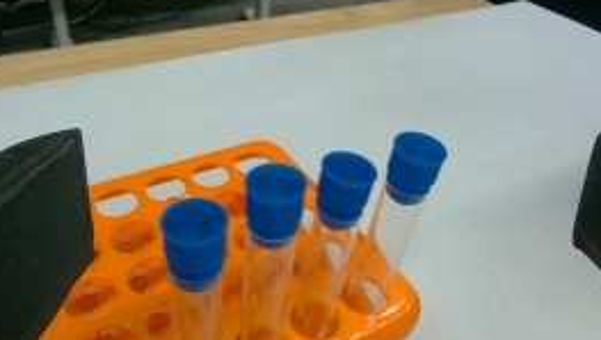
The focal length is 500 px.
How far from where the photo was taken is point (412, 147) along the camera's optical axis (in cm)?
15.4

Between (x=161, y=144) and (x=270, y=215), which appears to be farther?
(x=161, y=144)

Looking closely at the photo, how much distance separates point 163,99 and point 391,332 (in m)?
0.26

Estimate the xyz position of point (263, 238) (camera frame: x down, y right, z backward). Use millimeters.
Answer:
(18, -10, -133)

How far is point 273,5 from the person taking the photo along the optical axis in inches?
87.30

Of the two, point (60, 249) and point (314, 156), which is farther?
point (314, 156)

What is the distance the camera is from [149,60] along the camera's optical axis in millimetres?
456

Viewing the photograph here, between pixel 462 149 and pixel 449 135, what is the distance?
0.058ft

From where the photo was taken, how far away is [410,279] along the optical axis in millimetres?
267

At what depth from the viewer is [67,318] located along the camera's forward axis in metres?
0.17

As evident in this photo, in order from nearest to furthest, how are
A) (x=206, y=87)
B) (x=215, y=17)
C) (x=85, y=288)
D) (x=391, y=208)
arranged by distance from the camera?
(x=391, y=208), (x=85, y=288), (x=206, y=87), (x=215, y=17)

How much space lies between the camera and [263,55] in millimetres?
449

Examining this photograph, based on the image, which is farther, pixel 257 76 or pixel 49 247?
pixel 257 76

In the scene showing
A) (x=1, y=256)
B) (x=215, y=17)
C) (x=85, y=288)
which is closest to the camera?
(x=1, y=256)

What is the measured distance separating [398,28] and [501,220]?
0.940 feet

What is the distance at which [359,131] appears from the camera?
36.9cm

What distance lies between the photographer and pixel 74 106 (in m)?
0.35

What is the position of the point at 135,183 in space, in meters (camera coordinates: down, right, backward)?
(0.006, -0.076, -0.228)

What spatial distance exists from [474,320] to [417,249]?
48mm

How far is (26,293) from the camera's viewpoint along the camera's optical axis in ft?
0.22

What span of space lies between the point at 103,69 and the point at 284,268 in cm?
35.7

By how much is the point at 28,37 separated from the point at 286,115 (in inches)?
68.13

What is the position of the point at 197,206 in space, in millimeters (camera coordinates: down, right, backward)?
(9, -25, -122)
